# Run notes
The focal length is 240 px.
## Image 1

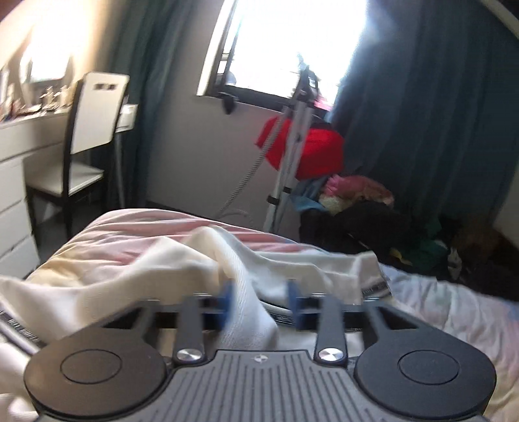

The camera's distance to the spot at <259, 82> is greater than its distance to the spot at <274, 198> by 39.6 centimetres.
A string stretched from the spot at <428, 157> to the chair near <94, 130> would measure 183.4 centimetres.
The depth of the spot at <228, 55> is 128.0 centimetres.
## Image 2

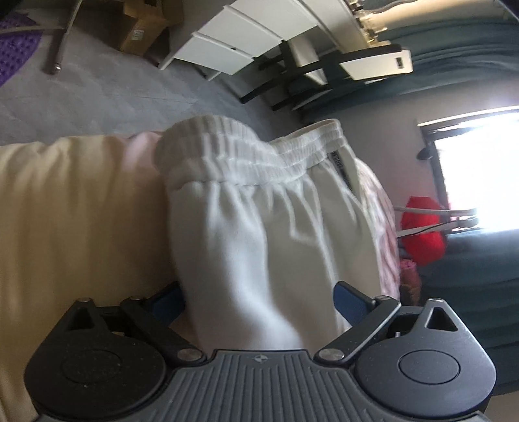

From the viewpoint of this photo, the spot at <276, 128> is 151.4 centimetres away.
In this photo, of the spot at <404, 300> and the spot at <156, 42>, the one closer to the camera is the spot at <156, 42>.
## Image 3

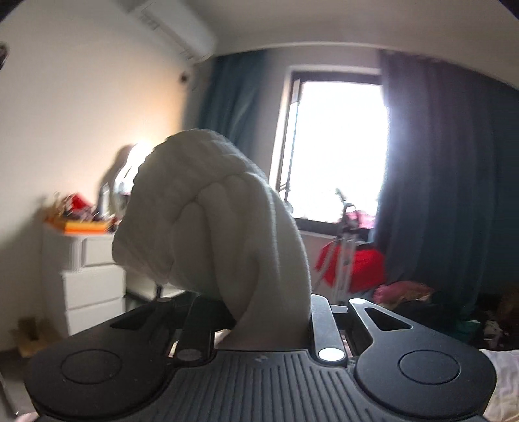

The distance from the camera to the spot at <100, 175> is 125.6 centimetres.
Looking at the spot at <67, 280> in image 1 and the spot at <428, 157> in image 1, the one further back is the spot at <428, 157> in image 1.
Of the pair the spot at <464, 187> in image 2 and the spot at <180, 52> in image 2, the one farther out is the spot at <464, 187> in image 2.
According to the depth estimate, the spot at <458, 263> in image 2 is 124.1 centimetres from the camera.
